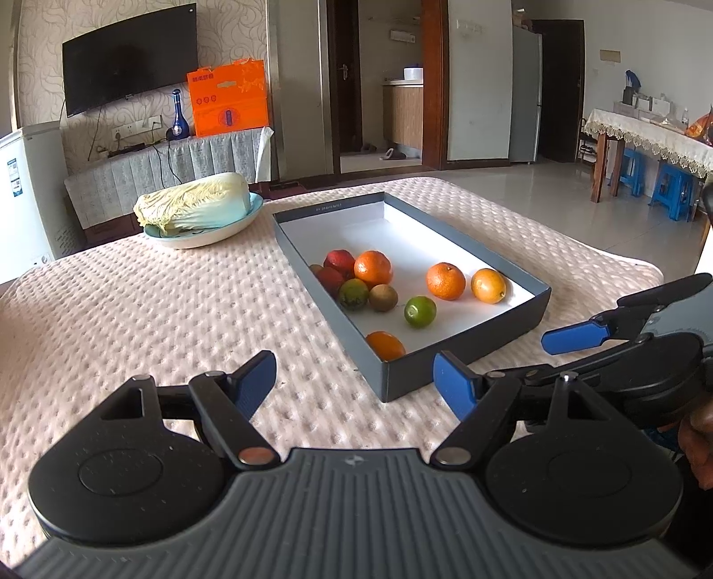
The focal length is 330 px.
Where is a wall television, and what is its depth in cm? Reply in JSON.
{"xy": [129, 58], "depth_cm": 132.0}
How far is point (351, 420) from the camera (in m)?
0.211
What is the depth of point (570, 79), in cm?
293.9
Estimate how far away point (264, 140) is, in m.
1.638
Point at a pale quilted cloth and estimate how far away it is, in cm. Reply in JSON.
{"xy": [156, 321], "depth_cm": 30.7}
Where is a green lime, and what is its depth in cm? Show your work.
Position in the image: (420, 312)
Endpoints: (408, 323), (432, 299)
Size in the image = √((432 − 408)² + (323 − 299)²) = 34 px
Real size ≈ 2.9 cm
Depth = focal length × real size ÷ size in the image = 330 × 2.9 ÷ 34 = 28.1 cm
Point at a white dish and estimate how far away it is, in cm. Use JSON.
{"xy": [232, 225], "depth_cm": 44.6}
